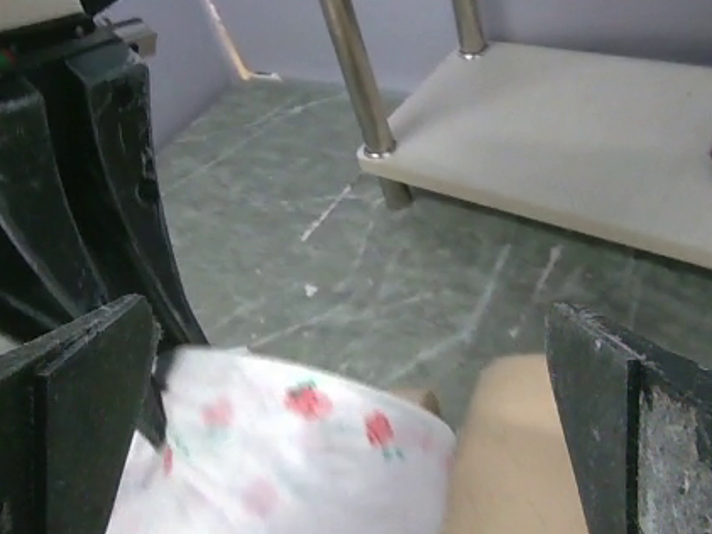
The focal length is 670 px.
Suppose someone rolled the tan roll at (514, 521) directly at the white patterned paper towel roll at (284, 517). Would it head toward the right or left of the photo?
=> left
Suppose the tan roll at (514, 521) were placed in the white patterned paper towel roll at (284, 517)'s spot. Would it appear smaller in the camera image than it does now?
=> no
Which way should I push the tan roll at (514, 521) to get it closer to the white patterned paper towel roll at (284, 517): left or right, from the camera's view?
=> left
